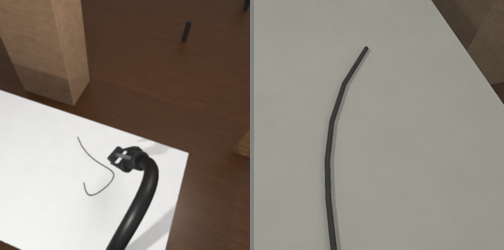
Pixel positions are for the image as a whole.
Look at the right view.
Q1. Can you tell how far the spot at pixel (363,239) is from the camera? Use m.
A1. 0.250

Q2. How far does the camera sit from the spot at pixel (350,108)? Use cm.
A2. 31.2

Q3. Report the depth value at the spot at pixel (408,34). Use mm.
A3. 384

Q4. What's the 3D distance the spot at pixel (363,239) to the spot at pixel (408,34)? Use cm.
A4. 22.6

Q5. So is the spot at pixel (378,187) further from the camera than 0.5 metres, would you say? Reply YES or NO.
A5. NO

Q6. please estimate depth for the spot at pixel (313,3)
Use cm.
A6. 38.3

